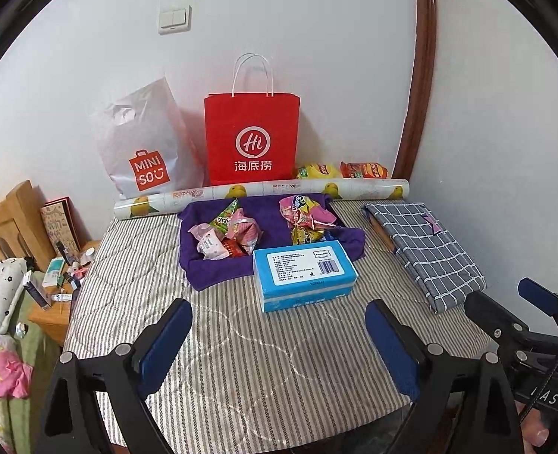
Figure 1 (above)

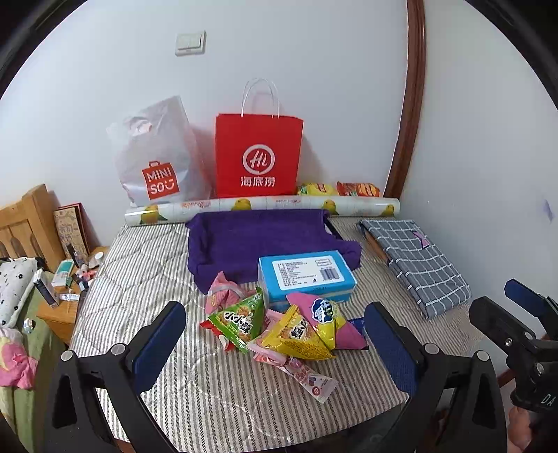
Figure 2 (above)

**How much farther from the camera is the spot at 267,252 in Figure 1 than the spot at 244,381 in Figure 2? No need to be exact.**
124mm.

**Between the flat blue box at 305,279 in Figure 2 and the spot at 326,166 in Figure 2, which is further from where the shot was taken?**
The spot at 326,166 in Figure 2.

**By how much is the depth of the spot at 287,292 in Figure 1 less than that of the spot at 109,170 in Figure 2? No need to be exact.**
210mm.

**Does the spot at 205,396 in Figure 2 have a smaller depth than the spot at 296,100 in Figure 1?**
Yes.

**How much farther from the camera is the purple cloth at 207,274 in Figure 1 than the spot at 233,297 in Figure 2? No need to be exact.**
64mm.

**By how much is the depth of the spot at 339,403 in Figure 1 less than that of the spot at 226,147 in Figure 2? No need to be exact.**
267mm.

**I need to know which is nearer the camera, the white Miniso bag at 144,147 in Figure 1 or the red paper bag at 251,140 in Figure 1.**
The white Miniso bag.

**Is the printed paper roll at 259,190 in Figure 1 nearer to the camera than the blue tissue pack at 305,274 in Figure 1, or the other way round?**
The blue tissue pack.

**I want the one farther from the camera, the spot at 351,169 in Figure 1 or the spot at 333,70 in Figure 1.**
The spot at 351,169 in Figure 1.

